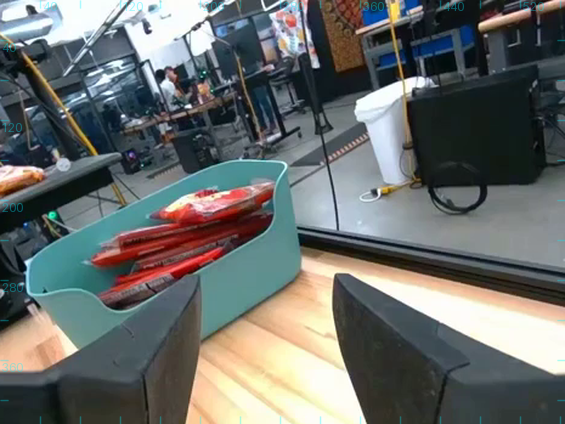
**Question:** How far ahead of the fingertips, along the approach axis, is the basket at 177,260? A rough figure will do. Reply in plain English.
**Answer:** The basket at 177,260: 259 millimetres.

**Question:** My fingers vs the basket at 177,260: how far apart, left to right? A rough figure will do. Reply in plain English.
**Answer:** That's 67 millimetres to the left.

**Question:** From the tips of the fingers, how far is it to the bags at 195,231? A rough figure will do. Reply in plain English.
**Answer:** 312 millimetres from the fingertips.

